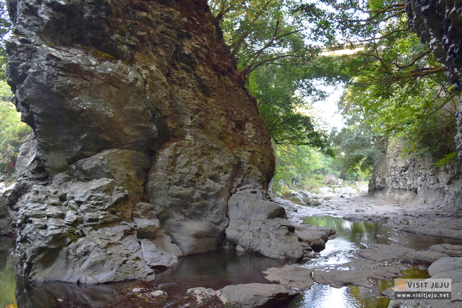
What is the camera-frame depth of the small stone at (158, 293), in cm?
421.1
